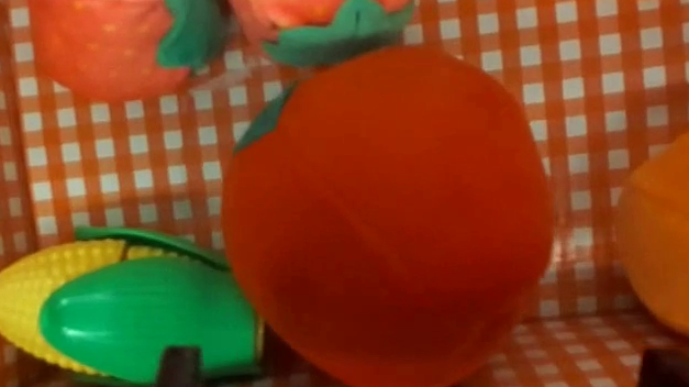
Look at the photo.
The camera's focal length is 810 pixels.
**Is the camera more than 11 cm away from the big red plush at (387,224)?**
yes

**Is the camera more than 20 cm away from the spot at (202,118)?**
yes

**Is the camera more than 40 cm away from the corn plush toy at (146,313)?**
no

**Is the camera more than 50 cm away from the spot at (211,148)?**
no

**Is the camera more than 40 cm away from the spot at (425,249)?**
no

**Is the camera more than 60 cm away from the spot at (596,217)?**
no

